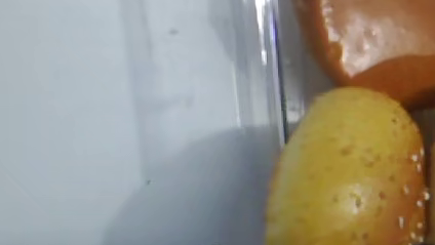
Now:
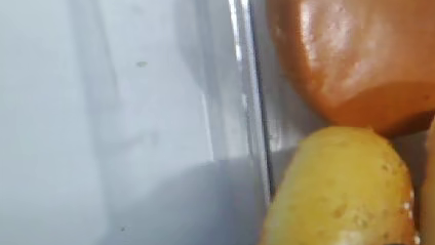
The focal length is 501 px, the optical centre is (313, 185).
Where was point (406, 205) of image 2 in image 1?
[414, 157]
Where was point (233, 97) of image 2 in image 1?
[259, 69]
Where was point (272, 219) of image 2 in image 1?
[288, 158]
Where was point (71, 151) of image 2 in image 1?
[111, 109]
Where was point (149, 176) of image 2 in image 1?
[179, 137]
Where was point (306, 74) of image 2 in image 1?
[324, 43]
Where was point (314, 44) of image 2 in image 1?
[333, 15]
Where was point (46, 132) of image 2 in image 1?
[90, 90]
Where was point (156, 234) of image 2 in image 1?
[184, 192]
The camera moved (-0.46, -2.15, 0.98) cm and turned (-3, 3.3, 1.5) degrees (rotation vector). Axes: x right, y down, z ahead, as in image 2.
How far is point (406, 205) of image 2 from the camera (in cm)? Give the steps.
Match in image 1: (414, 157)
Lens distortion: small
Corrected for the turn = (414, 157) rotated by (3, -3.3, -1.5) degrees = (384, 129)
Shift in y = 129 - 205 = -76 px
Pixels from centre = 129 - 185 = -56 px
Depth = (focal length * move down - pixels from centre * move ahead) / shift = (501 * (-2.15) - (-56) * 0.98) / (-76) = (-1077.15 - (-54.88)) / (-76) = -1022.27 / (-76) = 13.5 cm
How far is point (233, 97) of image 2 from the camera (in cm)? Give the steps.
Match in image 1: (259, 69)
Lens distortion: small
Corrected for the turn = (259, 69) rotated by (3, -3.3, -1.5) degrees = (225, 42)
Shift in y = 42 - 97 = -55 px
Pixels from centre = 42 - 185 = -143 px
Depth = (focal length * move down - pixels from centre * move ahead) / shift = (501 * (-2.15) - (-143) * 0.98) / (-55) = (-1077.15 - (-140.14)) / (-55) = -937.01 / (-55) = 17.0 cm
